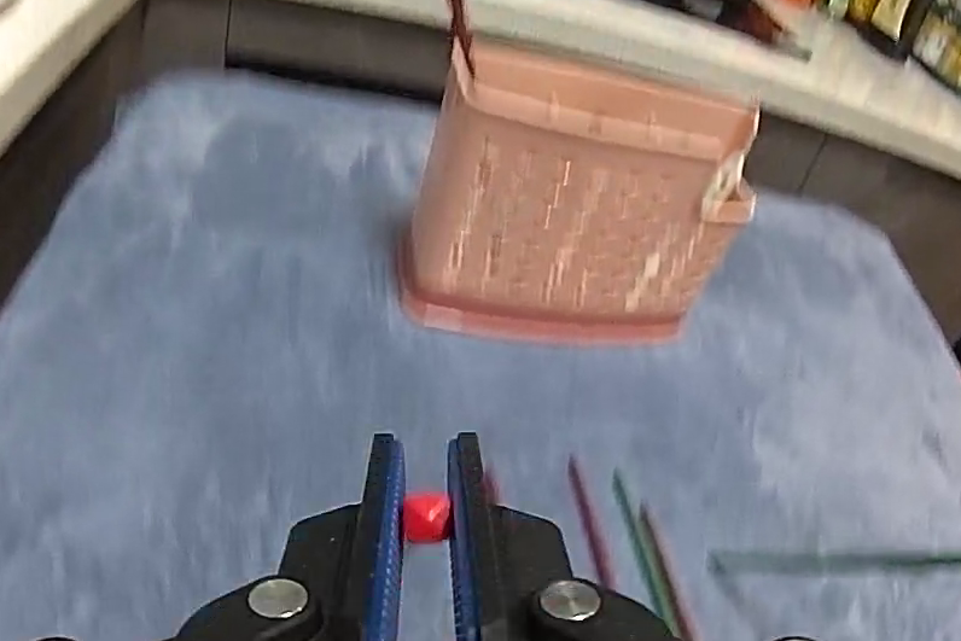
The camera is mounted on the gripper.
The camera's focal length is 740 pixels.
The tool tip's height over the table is 19 centimetres.
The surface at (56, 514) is 0 centimetres above the table.
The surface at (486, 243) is 6 centimetres above the table.
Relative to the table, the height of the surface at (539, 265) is 5 centimetres.
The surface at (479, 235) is 6 centimetres above the table.
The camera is 30 centimetres above the table.
